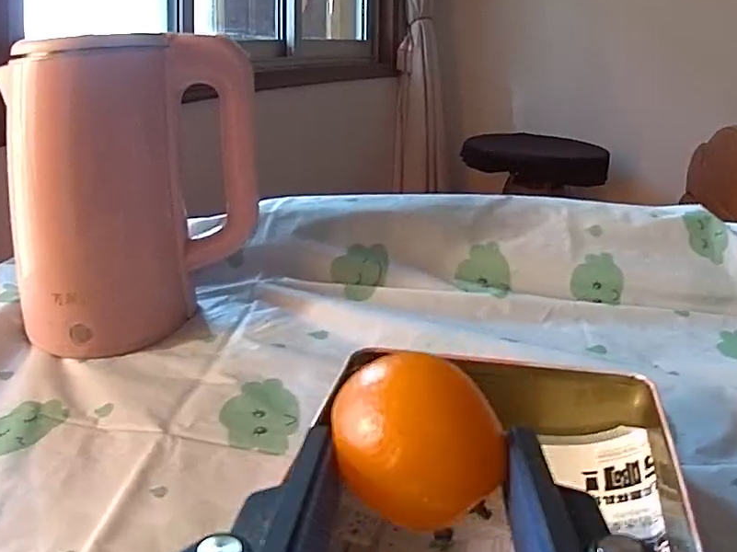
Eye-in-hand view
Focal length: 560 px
Suppose the image is a map with north at the bottom. Is the pink kettle at pixel (106, 255) north of the round orange at pixel (418, 437)?
=> No
A mislabeled point sits on the pink kettle at pixel (106, 255) although it was supposed to mark the round orange at pixel (418, 437). Is the mistake an offset to the right or left?
=> Left
If a zoomed-in crop is centered on the round orange at pixel (418, 437) and I want it on the pink kettle at pixel (106, 255) instead, which way do I slide the crop, left or right?
=> Left
Towing the pink kettle at pixel (106, 255) and the round orange at pixel (418, 437) away from the lens together, is the pink kettle at pixel (106, 255) the trailing one?
=> No
Applying a synthetic depth-of-field filter focused right near the lens, which would lose more detail, the pink kettle at pixel (106, 255) or the round orange at pixel (418, 437)?
=> The pink kettle
Which one would leave more free room on a small plate if set down on it, the round orange at pixel (418, 437) or the pink kettle at pixel (106, 255)?
=> The round orange
